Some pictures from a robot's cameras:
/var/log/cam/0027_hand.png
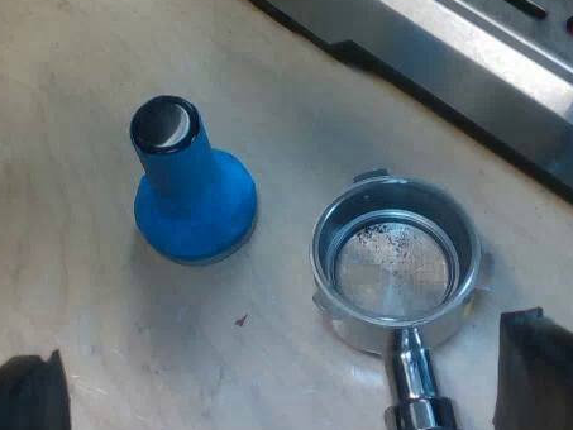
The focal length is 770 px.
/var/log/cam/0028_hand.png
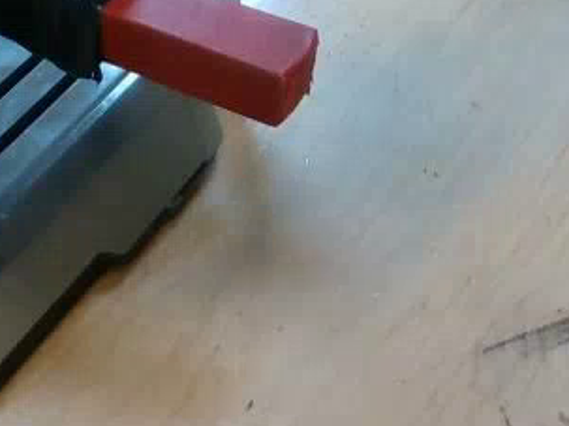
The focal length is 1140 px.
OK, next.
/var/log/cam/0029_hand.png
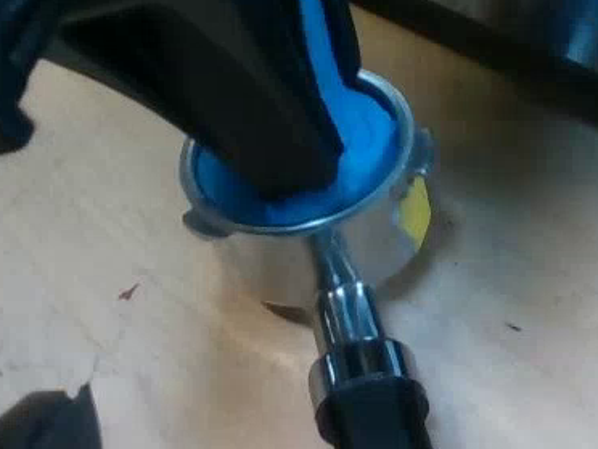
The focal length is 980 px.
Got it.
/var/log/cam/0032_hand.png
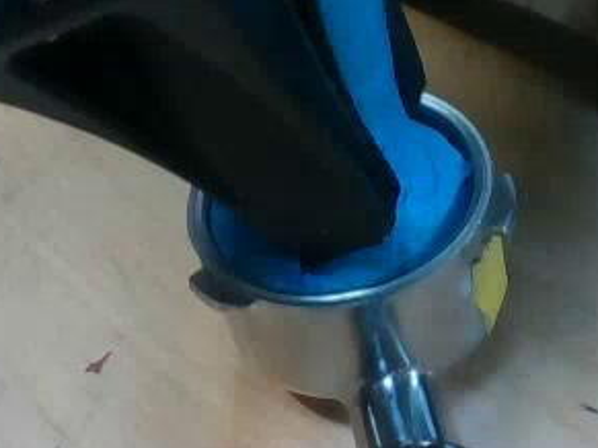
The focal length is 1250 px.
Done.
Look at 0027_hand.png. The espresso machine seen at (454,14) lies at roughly 0.292 metres from the camera.
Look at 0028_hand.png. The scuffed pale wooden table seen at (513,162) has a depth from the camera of 0.458 metres.
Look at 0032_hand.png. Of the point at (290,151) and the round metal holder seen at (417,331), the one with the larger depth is the round metal holder seen at (417,331).
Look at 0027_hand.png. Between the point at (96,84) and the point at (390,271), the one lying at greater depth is the point at (96,84).
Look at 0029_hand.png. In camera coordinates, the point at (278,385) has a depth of 0.247 metres.
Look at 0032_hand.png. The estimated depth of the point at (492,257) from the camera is 0.235 metres.
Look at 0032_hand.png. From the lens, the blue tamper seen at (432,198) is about 0.227 metres away.
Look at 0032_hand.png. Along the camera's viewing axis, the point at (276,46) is 0.183 metres out.
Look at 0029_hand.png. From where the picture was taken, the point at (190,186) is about 0.237 metres away.
